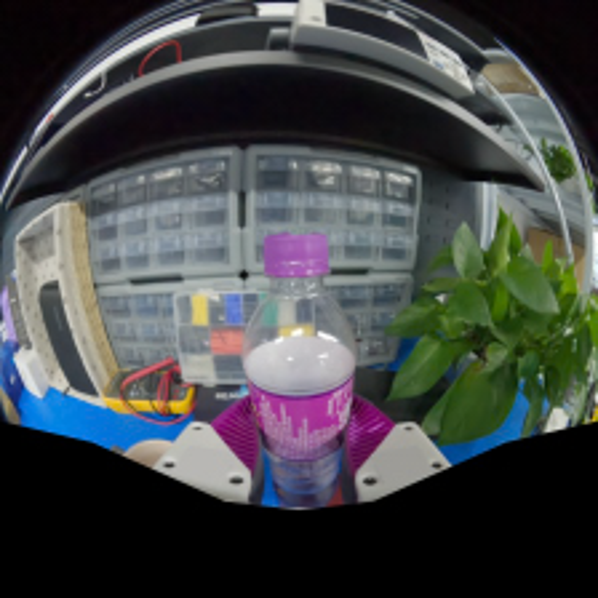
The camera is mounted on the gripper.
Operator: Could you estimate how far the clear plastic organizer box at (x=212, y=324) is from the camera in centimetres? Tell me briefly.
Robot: 29.3 cm, roughly.
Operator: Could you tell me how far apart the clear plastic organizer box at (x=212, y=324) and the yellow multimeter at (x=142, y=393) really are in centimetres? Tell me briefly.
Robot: Estimated: 17.1 cm.
